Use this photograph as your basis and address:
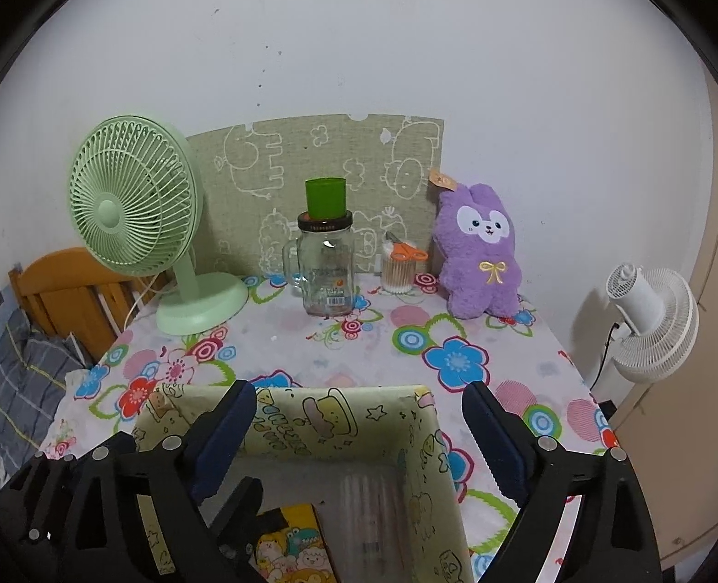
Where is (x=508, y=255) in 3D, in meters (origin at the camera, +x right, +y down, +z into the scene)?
(0.221, -0.055, 0.376)

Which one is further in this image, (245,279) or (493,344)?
(245,279)

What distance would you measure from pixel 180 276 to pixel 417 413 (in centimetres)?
39.8

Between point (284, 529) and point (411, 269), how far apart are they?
381 millimetres

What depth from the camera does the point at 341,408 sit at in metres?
0.166

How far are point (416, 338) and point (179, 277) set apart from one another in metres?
0.367

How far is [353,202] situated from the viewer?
460mm

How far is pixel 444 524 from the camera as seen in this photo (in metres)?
0.096

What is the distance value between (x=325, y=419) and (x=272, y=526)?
0.089 meters

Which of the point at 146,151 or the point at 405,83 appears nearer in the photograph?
the point at 146,151

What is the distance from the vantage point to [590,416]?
0.219 metres

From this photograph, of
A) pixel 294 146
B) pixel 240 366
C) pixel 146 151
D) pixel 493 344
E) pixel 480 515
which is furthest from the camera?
pixel 294 146

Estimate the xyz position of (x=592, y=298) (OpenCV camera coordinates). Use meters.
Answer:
(0.612, 0.007, 0.555)

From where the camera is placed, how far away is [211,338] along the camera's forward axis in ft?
1.166

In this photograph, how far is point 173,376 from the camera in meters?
0.289

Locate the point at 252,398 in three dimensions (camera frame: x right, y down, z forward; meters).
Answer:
(-0.043, 0.043, 0.103)

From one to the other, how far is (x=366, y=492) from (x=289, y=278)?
1.280ft

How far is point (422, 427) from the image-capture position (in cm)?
14.9

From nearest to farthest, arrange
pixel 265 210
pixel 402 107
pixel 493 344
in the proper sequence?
pixel 493 344
pixel 402 107
pixel 265 210

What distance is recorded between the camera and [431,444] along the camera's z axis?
13.4 cm

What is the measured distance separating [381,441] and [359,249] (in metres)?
0.366

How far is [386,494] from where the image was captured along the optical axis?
16.9 centimetres
